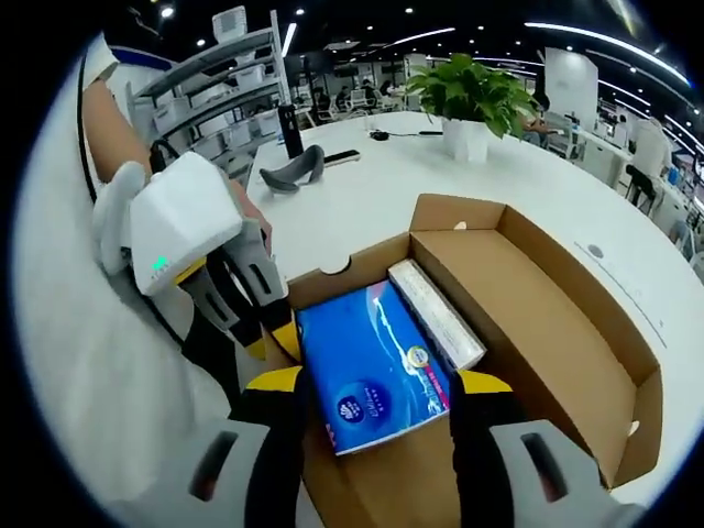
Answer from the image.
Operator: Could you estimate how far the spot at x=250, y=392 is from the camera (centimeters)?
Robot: 7.7 centimeters.
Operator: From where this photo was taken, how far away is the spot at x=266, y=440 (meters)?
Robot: 0.053 meters.
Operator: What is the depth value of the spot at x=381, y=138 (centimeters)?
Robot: 70.0 centimeters.
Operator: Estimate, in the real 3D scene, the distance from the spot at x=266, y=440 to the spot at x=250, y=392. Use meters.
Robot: 0.029 meters.
